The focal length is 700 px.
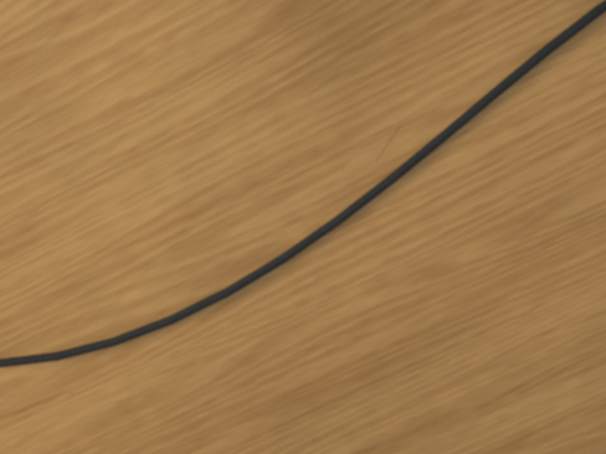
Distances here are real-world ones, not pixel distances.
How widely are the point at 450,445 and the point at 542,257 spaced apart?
0.094m

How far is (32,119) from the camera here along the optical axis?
23.7 cm

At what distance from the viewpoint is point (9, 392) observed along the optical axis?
280 mm

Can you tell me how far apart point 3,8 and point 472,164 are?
16.6 cm

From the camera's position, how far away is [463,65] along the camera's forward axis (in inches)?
9.32

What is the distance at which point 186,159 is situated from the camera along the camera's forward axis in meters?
0.245

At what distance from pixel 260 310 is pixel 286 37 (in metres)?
0.103

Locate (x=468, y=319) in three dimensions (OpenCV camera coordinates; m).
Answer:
(0.066, 0.037, 0.276)

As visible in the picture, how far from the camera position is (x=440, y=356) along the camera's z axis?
11.11 inches

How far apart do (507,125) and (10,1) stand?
17.0 centimetres

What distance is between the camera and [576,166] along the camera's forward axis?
0.253 m

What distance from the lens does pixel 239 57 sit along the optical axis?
232mm

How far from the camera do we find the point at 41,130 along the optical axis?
9.41 inches

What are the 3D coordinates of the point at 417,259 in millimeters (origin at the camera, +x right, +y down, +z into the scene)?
(44, 13, 265)

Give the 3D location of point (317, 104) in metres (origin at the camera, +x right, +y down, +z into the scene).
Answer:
(0.005, -0.042, 0.240)

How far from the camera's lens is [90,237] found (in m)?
0.255
